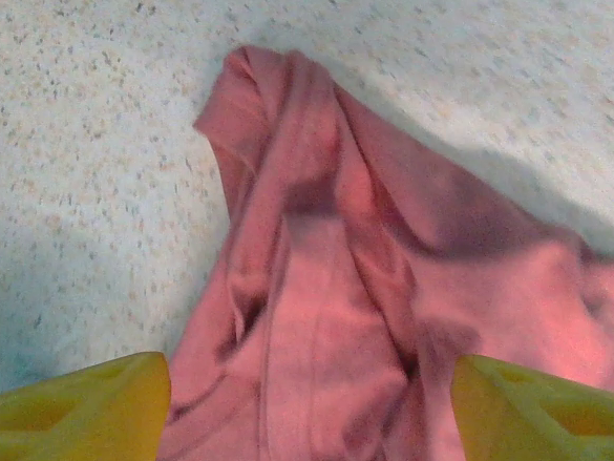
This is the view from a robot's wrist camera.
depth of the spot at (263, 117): 16.6 cm
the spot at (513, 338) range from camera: 16.1 cm
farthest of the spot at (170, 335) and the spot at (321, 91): The spot at (170, 335)
